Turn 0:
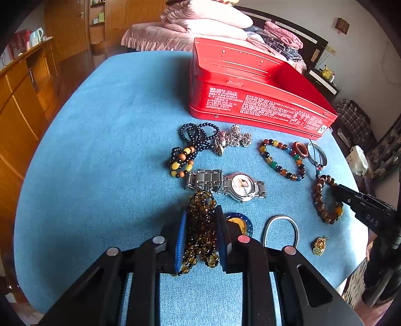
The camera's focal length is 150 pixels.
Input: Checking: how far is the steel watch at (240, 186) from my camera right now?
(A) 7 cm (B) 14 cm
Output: (B)
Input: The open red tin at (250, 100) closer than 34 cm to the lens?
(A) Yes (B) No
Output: (A)
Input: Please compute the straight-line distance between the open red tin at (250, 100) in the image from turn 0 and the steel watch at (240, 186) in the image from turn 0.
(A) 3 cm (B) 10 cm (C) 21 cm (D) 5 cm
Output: (B)
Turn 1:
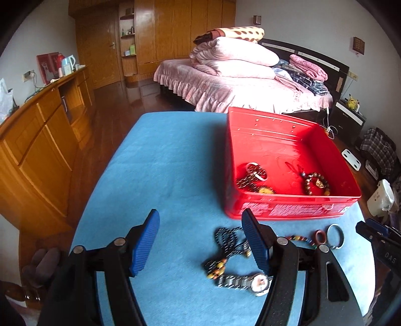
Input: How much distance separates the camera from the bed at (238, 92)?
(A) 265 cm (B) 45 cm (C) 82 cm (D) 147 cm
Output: (C)
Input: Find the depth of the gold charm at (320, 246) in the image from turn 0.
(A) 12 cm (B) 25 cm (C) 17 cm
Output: (A)
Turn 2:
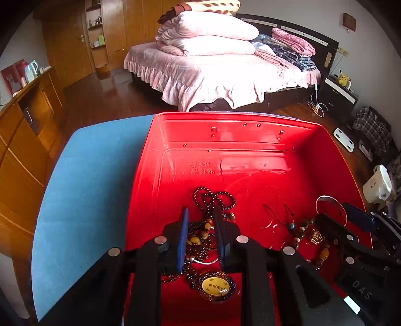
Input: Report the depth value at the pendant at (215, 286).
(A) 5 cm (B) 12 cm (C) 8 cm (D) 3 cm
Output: (B)
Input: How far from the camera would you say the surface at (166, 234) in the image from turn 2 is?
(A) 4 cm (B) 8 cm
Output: (B)
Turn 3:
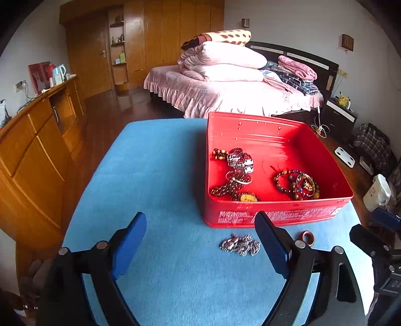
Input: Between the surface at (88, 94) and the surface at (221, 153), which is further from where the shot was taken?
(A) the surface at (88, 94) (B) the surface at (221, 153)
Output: (A)
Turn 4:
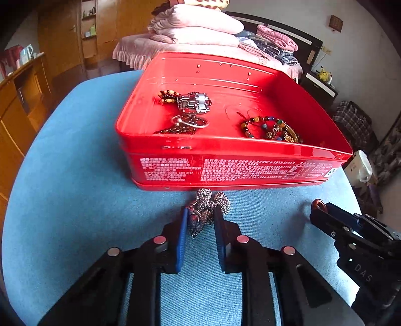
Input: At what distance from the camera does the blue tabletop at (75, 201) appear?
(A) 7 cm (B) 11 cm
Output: (B)
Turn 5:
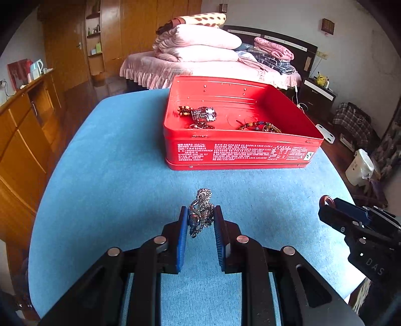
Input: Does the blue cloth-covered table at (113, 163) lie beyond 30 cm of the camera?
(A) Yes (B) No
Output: (B)
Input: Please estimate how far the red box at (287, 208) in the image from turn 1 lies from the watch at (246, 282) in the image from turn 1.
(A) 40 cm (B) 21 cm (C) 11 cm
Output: (C)
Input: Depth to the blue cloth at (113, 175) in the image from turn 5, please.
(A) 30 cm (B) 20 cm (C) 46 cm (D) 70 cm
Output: (B)
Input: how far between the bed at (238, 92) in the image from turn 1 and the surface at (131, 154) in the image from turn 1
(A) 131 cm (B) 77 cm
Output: (B)
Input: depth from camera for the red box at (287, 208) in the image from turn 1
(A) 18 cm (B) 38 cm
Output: (A)
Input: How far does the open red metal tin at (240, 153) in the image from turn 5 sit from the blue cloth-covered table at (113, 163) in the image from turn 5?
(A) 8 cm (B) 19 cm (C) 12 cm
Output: (B)
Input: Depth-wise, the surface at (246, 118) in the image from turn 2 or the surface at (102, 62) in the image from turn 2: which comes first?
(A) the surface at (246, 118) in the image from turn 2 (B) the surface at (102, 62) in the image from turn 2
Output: (A)
